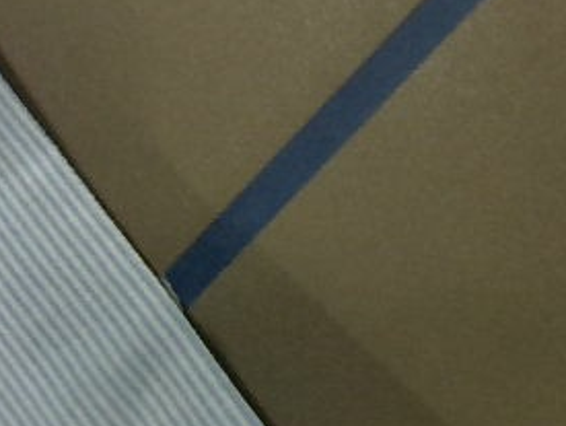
- The spot at (328, 169) is how far from the camera in inches? Just the number.
= 8.0
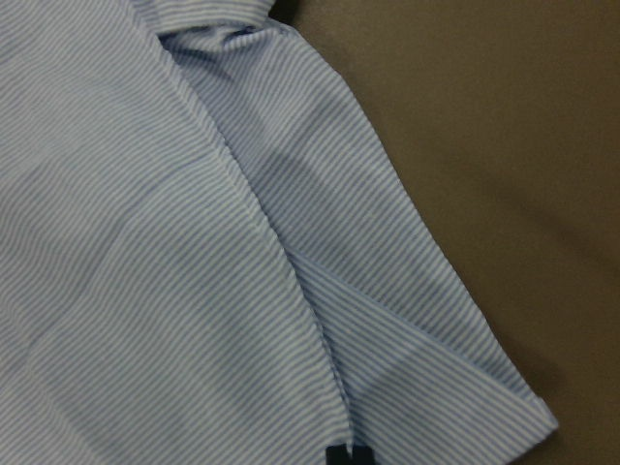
- The spot at (570, 66) is how far from the camera in inches? Just the number.
= 6.4
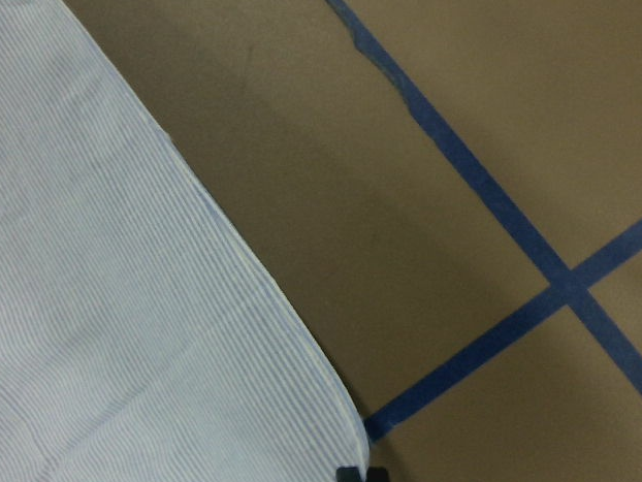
- The spot at (380, 225) is how far from the camera in inches? Just the number.
= 8.4
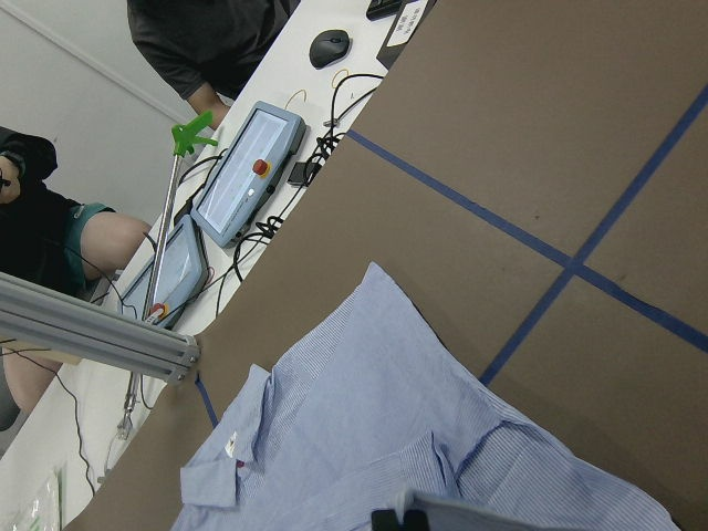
- The spot at (384, 83) is how far from the camera in inches? Just the number.
= 27.7
